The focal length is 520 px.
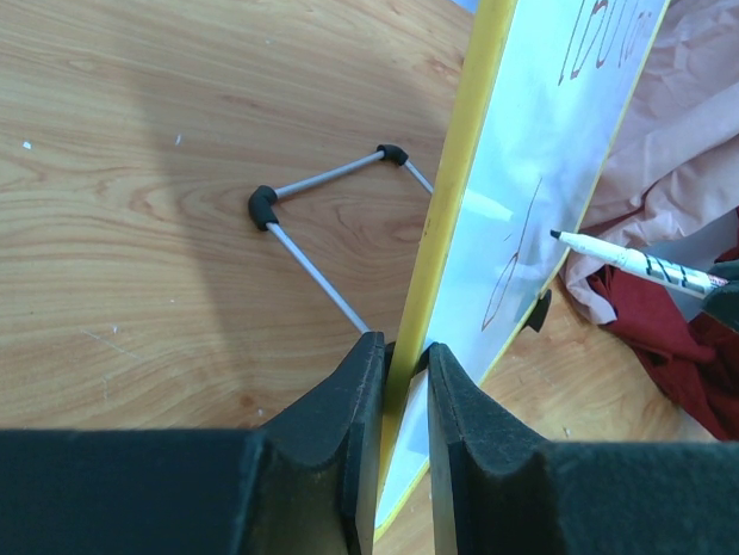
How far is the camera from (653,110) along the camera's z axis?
20.08 inches

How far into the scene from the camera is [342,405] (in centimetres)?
9.2

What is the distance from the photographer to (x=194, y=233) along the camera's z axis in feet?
0.762

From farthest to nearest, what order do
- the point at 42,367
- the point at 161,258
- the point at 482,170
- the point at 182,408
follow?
the point at 161,258, the point at 182,408, the point at 42,367, the point at 482,170

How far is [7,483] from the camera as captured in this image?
0.110ft

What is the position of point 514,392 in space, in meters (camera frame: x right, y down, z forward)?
(0.098, 0.077, 0.339)

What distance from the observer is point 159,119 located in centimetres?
24.8

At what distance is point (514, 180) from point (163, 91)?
0.191 m

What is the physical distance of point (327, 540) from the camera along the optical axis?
5.8cm

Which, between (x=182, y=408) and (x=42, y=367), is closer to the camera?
(x=42, y=367)

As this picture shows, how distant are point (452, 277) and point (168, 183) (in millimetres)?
159

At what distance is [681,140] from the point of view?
1.316 ft

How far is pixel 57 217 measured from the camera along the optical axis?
0.196m

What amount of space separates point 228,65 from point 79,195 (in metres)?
0.134

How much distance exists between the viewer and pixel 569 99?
17.2 centimetres

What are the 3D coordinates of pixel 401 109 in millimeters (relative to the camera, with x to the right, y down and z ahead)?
(26, -136, 420)

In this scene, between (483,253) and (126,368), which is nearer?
(483,253)

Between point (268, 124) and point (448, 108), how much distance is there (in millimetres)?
238

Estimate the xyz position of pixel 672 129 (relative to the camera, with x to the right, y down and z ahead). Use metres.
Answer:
(0.251, -0.123, 0.407)

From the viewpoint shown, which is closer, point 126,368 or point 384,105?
point 126,368

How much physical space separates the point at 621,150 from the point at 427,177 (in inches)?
7.08

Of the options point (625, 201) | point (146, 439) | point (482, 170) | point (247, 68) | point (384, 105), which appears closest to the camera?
point (146, 439)

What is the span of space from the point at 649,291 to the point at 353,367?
511 millimetres
